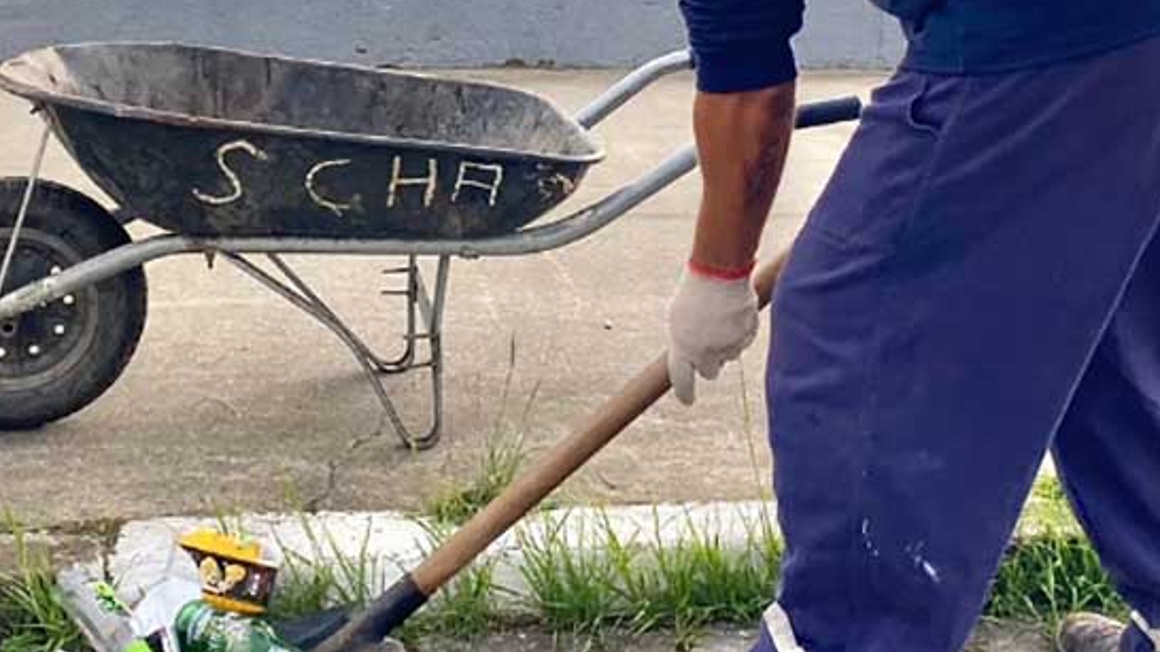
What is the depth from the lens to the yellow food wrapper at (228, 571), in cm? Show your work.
Edge pixels: (181, 535), (267, 611)
Real size across the view: about 16.5 cm
Size in the image = sqrt((267 - 181)^2 + (611 - 535)^2) = 115 px
Focal length: about 1800 px
Distance from the camera = focal length * real size / size in the image = 1800 * 16.5 / 115 = 258.3 cm
